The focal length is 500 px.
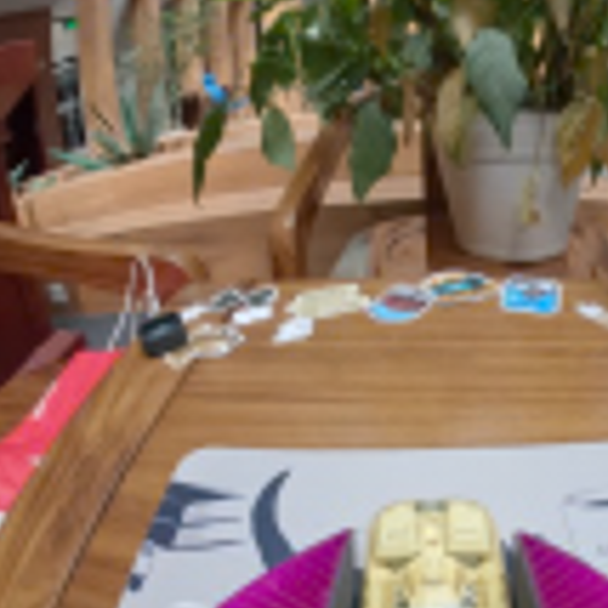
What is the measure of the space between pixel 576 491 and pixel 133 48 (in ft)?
21.536

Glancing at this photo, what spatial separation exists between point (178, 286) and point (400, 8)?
0.522 m

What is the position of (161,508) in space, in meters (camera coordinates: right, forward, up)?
(-0.081, 0.242, -0.104)

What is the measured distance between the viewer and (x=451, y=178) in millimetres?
792

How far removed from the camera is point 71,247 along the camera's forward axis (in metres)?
0.681

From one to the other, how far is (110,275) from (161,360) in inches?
14.02

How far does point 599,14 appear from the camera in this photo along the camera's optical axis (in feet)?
1.785

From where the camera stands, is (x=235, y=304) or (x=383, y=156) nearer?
(x=235, y=304)

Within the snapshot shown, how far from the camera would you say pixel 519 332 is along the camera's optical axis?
0.329m

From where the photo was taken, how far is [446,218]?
104.8 cm

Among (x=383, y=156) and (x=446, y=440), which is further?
(x=383, y=156)

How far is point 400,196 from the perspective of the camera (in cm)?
132.8

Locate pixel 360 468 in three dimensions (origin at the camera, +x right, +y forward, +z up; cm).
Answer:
(2.7, 24.4, -8.4)

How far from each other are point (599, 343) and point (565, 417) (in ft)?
0.290

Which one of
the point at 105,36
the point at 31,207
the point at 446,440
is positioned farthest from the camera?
the point at 105,36

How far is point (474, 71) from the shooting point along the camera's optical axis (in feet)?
1.778

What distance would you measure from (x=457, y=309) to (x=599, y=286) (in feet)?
0.433

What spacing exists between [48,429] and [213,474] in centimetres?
42.7

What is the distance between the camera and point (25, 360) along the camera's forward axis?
1462mm

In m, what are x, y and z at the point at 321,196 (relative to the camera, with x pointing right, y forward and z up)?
(0.024, 0.866, 0.190)

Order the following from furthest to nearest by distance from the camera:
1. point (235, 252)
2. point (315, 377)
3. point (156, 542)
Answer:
point (235, 252) > point (315, 377) > point (156, 542)

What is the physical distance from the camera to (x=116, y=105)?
16.272 feet

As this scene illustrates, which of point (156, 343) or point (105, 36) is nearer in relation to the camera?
point (156, 343)
